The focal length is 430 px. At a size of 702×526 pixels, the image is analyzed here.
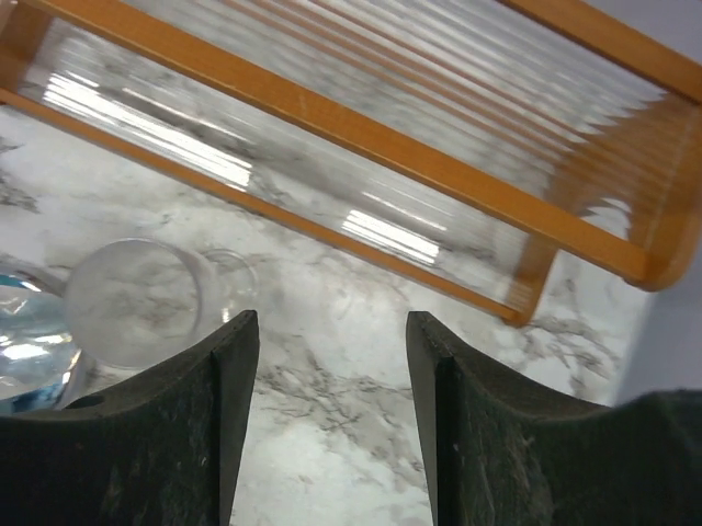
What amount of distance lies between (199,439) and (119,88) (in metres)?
0.38

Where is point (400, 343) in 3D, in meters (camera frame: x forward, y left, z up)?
(0.400, -0.044, -0.073)

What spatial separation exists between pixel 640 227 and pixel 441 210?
16.9 cm

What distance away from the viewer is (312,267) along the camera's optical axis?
1.282 feet

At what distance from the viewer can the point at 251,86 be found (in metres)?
0.23

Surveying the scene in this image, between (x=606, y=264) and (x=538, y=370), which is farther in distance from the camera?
(x=538, y=370)

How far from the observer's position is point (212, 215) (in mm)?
380

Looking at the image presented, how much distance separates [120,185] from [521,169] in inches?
14.58

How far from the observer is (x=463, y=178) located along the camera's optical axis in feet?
0.81

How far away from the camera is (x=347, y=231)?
1.298 feet

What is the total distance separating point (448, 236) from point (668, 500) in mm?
383

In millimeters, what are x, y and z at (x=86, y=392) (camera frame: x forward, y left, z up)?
(357, 223, -107)

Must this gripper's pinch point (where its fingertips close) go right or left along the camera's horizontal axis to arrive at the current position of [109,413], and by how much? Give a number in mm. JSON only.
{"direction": "left", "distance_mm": 30}

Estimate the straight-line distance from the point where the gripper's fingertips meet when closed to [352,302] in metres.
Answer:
0.25

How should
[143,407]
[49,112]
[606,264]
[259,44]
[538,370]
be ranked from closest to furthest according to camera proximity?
[143,407] < [606,264] < [49,112] < [259,44] < [538,370]

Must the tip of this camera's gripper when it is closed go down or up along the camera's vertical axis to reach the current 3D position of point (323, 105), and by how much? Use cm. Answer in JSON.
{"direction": "up", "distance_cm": 10.6}

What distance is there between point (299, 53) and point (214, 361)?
36.5 centimetres

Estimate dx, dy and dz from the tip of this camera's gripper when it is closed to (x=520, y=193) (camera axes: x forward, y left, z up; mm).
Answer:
(103, -105, 60)

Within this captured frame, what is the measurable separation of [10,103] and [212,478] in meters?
0.38

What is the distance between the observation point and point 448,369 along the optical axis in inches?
3.73

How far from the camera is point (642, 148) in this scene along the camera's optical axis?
0.31 meters

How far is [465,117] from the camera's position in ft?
1.36

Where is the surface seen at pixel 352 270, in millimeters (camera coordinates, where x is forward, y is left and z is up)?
(396, 0, -5)

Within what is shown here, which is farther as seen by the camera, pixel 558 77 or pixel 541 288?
pixel 558 77

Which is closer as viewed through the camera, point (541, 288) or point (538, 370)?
point (541, 288)

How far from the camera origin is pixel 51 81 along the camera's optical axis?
363 mm

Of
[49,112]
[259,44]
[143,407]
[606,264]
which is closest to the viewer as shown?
[143,407]
